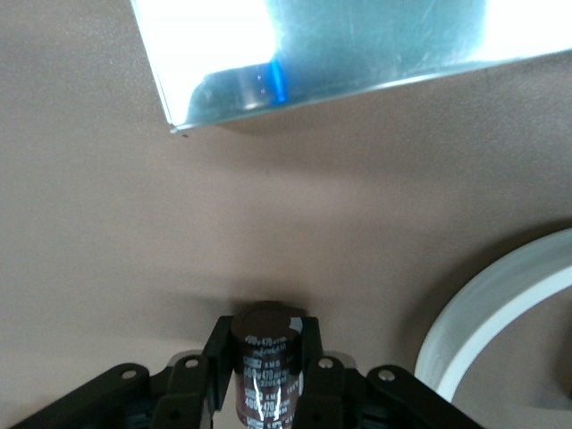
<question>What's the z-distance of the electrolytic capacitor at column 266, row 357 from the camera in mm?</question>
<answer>132 millimeters.</answer>
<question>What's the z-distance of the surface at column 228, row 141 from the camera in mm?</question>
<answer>136 millimeters.</answer>
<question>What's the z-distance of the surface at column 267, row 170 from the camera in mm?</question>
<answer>139 millimeters.</answer>
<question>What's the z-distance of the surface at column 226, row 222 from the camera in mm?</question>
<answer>147 millimeters.</answer>
